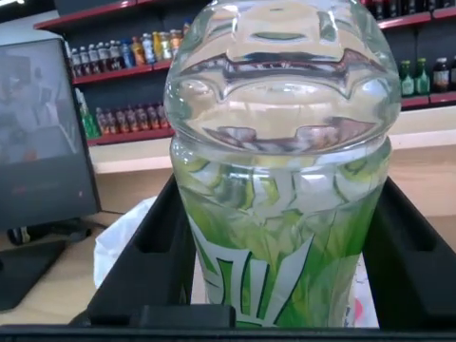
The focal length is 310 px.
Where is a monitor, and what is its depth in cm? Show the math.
Position in the image: (23, 185)
Edge pixels: (25, 43), (25, 294)
Apparent span = 294 - 43 = 251 px
Real span: about 41.6 cm
Distance from the camera = focal length * real span / apparent span = 310 * 41.6 / 251 = 51.4 cm
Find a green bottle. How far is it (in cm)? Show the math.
Position in the image: (422, 80)
Edge pixels: (422, 58), (422, 94)
Apparent span = 94 - 58 = 36 px
Real span: about 21.1 cm
Distance from the camera = focal length * real span / apparent span = 310 * 21.1 / 36 = 181.7 cm
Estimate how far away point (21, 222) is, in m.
0.52
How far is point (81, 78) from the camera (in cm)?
196.8
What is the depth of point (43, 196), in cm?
51.4
